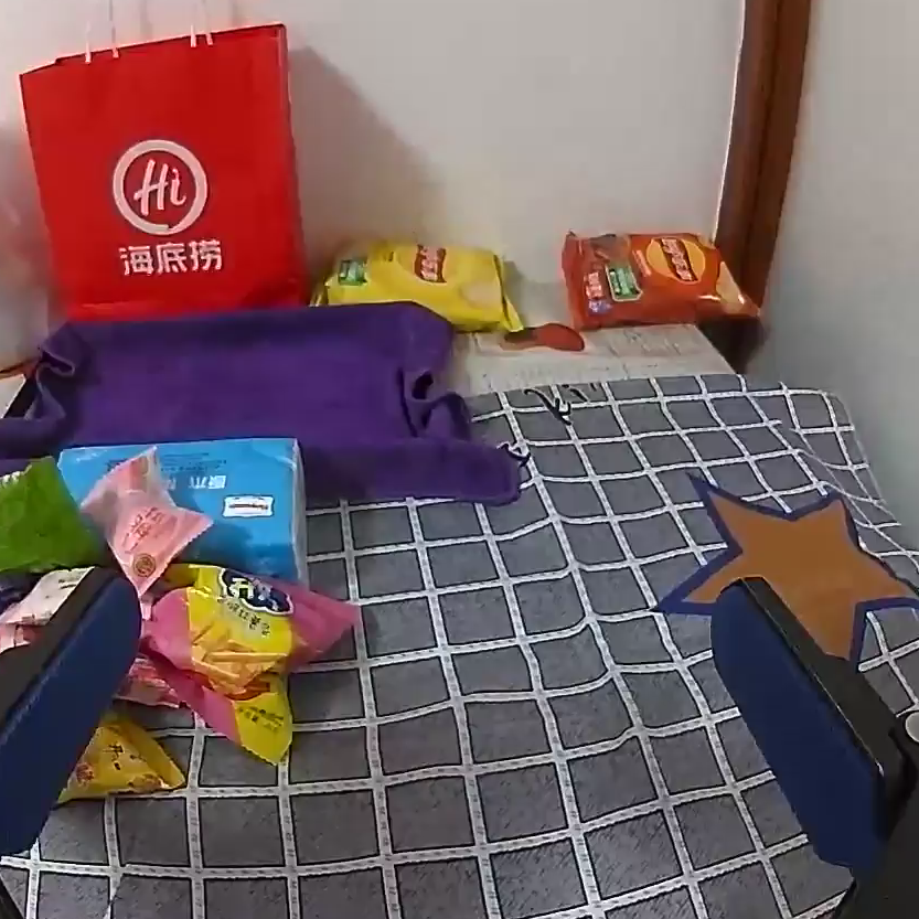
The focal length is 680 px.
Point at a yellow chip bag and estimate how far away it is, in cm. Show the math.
Position in the image: (457, 282)
Edge pixels: (326, 280), (505, 291)
Size in the image = sqrt((505 - 326)**2 + (291 - 280)**2) = 179 px
Physical size ~ 16.7 cm
Distance = focal length * physical size / size in the image = 680 * 16.7 / 179 = 63.4 cm
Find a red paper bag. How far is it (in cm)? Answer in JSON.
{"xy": [163, 148], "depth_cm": 50.2}
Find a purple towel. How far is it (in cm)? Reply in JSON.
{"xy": [341, 382], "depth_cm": 54.3}
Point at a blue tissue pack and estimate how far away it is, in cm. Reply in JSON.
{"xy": [236, 481], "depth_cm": 36.1}
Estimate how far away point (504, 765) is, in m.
0.274
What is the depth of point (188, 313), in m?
0.583
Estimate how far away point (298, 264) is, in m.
0.580
